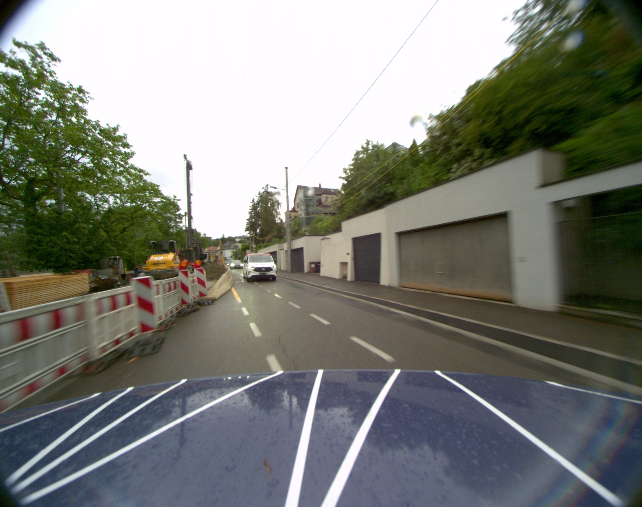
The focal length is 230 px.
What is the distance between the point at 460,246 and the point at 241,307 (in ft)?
23.8

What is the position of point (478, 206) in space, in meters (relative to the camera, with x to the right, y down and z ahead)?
(4.20, -1.24, 6.05)

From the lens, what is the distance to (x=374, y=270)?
1119 centimetres

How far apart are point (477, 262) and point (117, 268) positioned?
19897 millimetres

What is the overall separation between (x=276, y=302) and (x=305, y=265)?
1108cm

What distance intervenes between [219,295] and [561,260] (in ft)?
34.1

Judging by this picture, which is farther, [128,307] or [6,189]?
[6,189]

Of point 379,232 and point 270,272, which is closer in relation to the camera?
point 379,232

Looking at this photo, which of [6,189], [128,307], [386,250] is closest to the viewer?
[128,307]

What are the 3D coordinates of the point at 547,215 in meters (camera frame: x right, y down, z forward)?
(4.70, -0.79, 4.72)

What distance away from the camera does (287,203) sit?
22.4 meters

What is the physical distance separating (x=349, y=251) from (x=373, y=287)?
3.03 meters

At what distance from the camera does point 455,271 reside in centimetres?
696

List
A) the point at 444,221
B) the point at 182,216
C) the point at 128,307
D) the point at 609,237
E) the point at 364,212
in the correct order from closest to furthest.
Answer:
1. the point at 128,307
2. the point at 609,237
3. the point at 444,221
4. the point at 364,212
5. the point at 182,216

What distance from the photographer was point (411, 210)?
8319mm

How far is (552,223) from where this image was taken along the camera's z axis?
4.70 meters

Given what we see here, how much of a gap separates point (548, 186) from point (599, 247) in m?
1.67

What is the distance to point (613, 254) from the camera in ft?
16.0

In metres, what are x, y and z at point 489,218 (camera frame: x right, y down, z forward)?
(4.30, -0.90, 5.79)

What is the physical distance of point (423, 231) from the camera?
787cm

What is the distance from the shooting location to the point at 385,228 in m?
10.2

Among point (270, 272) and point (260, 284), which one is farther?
point (270, 272)

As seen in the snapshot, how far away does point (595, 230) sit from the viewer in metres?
5.09
